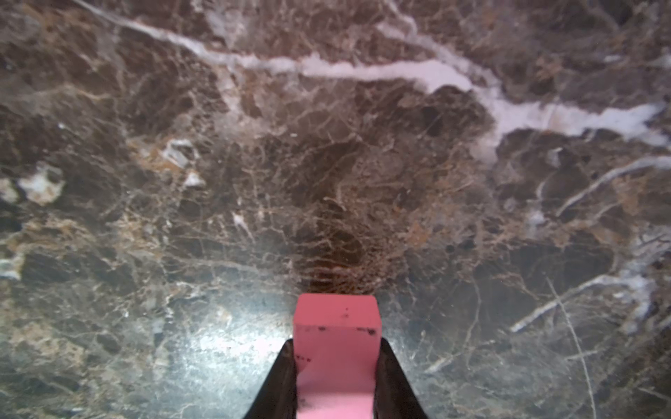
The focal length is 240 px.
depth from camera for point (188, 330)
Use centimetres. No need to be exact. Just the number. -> 10
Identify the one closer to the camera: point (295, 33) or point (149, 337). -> point (295, 33)
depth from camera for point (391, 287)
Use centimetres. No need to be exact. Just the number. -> 10
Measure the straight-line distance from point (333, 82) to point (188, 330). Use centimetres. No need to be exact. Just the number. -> 11
